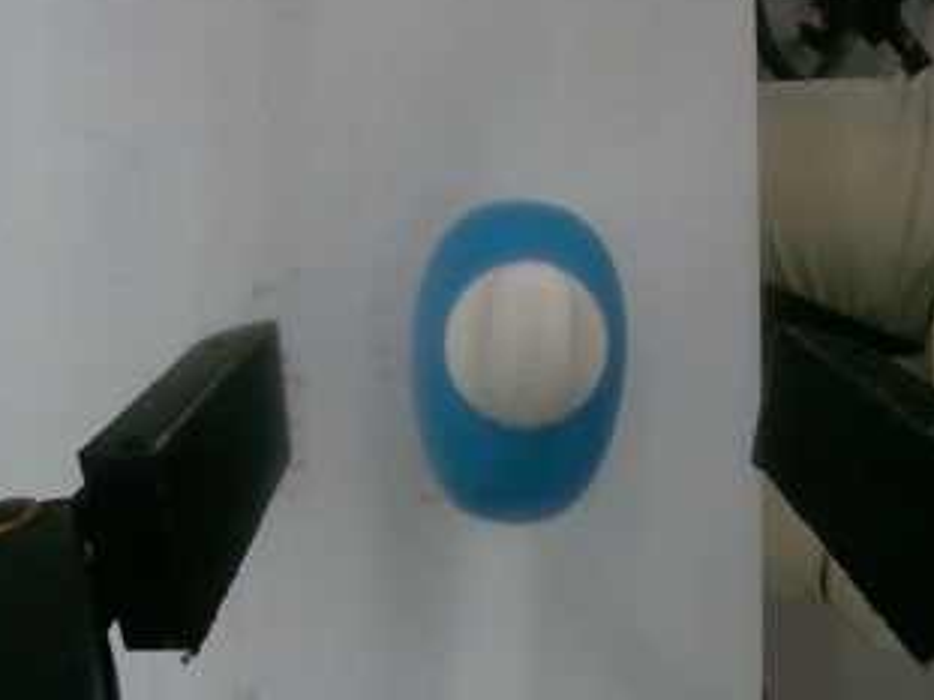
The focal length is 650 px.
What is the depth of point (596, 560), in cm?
31.5
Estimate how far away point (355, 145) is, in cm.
31.6
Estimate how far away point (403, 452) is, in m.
0.318
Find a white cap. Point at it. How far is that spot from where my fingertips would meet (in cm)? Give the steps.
Where the fingertips would meet: at (516, 377), depth ≈ 11.2 cm
White cap: at (527, 343), depth ≈ 12.4 cm
Forward = object depth - fingertip depth = 12.4 - 11.2 = 1.2 cm
Right of the fingertips ≈ 0.3 cm
Down from the fingertips ≈ -0.6 cm
Total distance = √(forward² + right² + down²) = √(1.2² + 0.3² + (-0.6)²) = 1.4 cm
